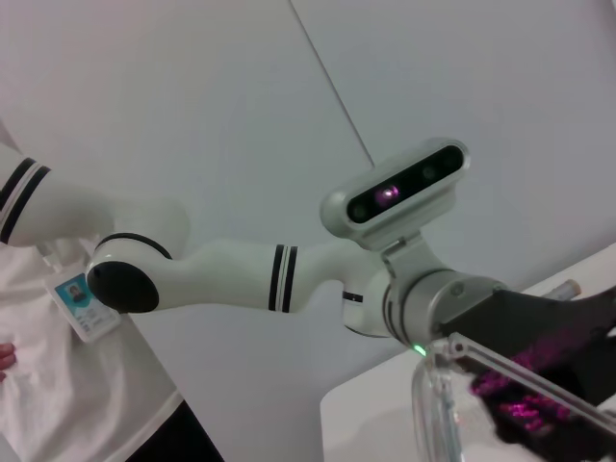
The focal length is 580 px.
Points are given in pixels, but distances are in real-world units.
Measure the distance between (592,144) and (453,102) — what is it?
203 millimetres

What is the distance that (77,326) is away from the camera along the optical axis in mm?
796

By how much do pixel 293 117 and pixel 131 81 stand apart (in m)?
0.199

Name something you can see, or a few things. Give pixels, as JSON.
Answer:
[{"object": "clear glasses", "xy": [452, 405]}]

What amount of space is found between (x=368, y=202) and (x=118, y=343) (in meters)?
0.599

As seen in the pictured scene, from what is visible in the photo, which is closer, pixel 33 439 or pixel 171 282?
pixel 171 282

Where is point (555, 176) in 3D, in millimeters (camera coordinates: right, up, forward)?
(327, 76, 795)

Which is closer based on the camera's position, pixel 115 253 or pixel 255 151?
pixel 115 253

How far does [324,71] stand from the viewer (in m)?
0.728

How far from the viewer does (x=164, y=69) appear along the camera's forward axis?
2.326 ft

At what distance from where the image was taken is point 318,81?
0.730 metres

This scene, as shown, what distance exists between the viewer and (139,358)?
2.707 feet

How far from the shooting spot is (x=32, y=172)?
45.3 centimetres

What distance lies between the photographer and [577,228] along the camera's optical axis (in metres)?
0.816

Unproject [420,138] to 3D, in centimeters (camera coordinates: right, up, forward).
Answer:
(13.8, 12.4, 76.3)

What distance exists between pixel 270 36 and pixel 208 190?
205mm

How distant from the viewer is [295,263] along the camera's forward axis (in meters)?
0.478

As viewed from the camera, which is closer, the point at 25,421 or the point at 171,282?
the point at 171,282
